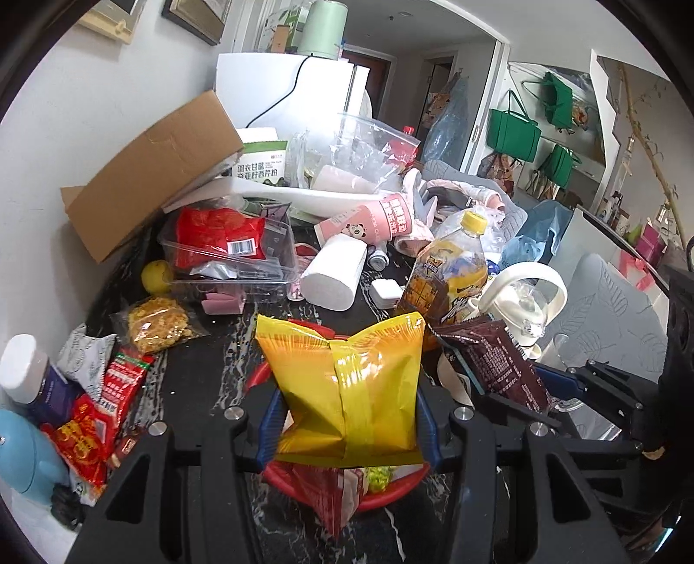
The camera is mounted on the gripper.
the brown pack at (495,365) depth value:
5.1 inches
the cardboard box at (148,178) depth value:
8.3 inches
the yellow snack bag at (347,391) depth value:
3.4 inches
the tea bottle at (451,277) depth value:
10.9 inches
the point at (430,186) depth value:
24.9 inches
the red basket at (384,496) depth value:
6.2 inches
